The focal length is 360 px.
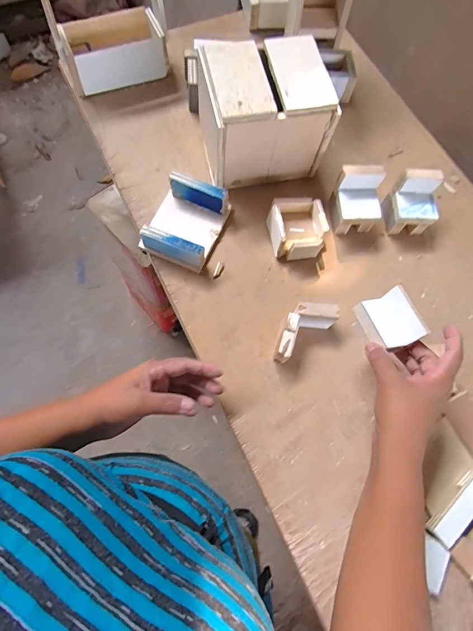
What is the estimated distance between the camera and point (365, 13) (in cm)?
81.9

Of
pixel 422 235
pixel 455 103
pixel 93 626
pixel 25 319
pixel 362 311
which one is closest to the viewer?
pixel 93 626

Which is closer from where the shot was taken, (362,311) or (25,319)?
(362,311)

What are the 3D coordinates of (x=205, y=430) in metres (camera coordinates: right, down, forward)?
(-0.102, 0.377, 1.180)

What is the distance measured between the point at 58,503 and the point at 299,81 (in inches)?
20.17

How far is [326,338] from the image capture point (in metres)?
0.49

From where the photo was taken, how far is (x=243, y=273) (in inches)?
20.50

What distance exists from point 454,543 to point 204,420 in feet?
2.83

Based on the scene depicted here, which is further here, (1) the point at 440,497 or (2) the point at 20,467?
(1) the point at 440,497

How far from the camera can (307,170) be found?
556 mm

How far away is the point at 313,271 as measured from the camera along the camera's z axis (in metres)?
0.53

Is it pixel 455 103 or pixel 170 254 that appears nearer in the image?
pixel 170 254

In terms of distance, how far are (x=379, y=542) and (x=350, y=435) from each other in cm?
15.6

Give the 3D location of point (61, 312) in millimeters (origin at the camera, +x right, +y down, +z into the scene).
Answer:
(-611, -9, 1258)

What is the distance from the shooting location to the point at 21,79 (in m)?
1.62

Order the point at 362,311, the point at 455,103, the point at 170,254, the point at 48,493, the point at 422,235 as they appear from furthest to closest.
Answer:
the point at 455,103 → the point at 422,235 → the point at 170,254 → the point at 362,311 → the point at 48,493

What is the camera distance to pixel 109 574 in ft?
0.71

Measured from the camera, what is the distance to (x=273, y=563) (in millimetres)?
1083

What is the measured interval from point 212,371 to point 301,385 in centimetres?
13.0

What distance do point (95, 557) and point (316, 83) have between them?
534mm

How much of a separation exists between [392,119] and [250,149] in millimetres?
295

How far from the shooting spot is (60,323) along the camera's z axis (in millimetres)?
1249

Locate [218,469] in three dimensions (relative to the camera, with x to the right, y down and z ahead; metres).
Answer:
(-0.058, 0.491, 1.151)
